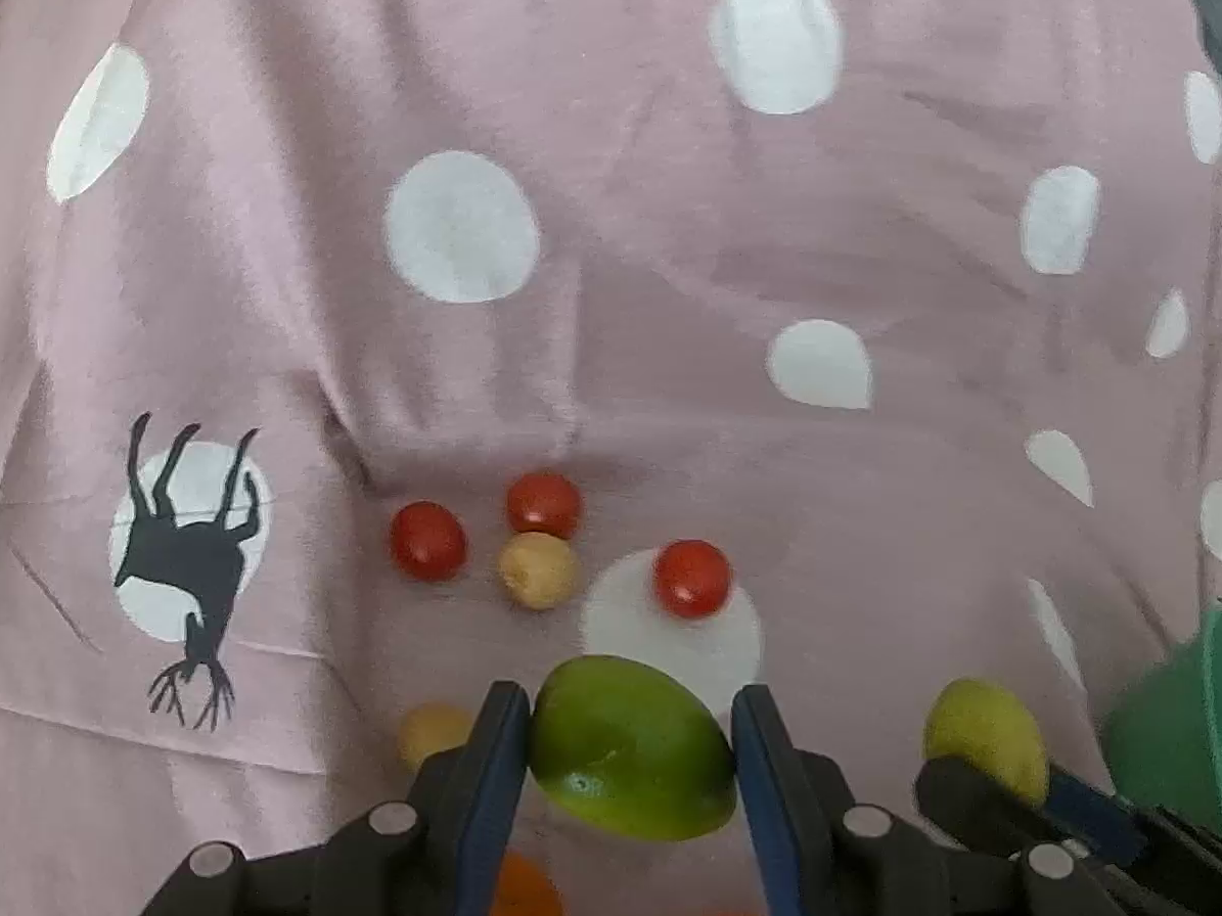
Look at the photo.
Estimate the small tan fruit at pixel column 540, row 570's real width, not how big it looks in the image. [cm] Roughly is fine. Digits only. 3
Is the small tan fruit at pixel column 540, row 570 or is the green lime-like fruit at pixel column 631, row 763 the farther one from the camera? small tan fruit
